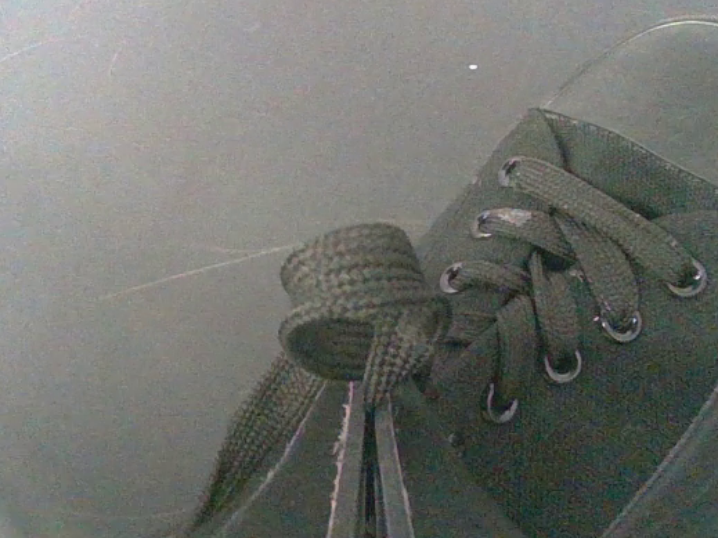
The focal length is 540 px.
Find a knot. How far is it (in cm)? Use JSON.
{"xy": [367, 318], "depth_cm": 9.1}
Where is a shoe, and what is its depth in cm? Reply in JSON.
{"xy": [573, 365], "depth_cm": 11.7}
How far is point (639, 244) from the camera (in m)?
0.12
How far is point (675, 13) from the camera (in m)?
0.19
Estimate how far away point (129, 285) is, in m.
0.24
